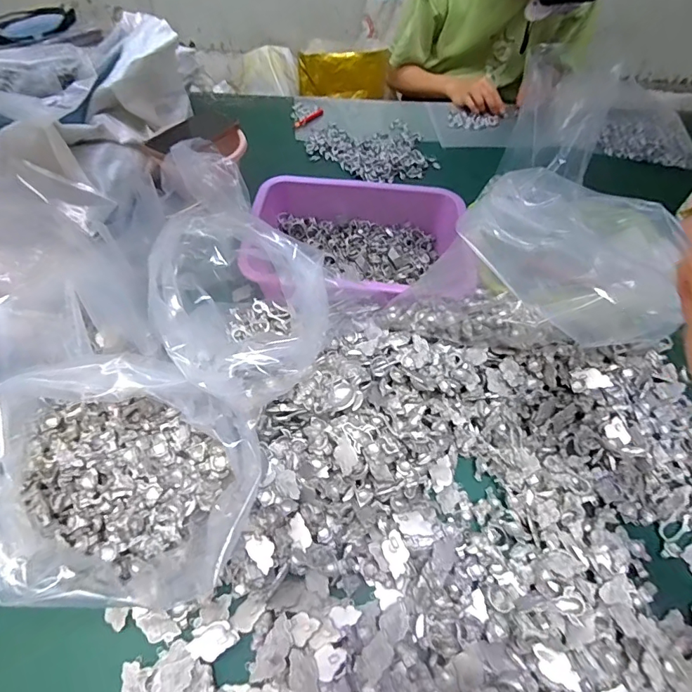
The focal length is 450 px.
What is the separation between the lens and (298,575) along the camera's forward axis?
1.372ft

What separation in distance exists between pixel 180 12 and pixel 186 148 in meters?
1.43

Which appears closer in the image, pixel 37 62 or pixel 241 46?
pixel 37 62

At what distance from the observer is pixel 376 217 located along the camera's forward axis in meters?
0.72

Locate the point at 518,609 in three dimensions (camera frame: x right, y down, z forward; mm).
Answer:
(149, 229, 409)

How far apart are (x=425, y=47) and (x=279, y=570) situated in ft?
3.79

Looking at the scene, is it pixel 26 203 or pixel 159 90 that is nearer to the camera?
pixel 26 203

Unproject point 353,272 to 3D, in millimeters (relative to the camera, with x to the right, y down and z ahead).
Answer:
(9, -105, 640)

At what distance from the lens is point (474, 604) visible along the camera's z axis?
0.41 metres

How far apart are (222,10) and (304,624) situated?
1.93 m

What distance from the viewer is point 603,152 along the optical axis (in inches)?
37.02

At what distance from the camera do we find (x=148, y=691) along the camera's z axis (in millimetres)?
357

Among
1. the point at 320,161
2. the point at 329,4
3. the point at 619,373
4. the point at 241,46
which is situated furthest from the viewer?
the point at 241,46

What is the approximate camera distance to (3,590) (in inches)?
10.57

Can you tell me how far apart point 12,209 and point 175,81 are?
39.7 centimetres

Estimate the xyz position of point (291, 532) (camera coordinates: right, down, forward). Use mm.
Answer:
(-53, 176, 431)

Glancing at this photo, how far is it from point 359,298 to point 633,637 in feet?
1.38

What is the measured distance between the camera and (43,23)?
2.291 feet

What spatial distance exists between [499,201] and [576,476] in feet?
0.96

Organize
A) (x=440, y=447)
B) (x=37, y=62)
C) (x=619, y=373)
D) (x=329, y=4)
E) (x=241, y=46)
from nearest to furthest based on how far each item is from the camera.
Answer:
(x=440, y=447) → (x=619, y=373) → (x=37, y=62) → (x=329, y=4) → (x=241, y=46)

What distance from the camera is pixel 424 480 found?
471 mm

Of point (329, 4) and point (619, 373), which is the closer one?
point (619, 373)

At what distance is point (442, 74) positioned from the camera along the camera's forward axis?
1.09 metres
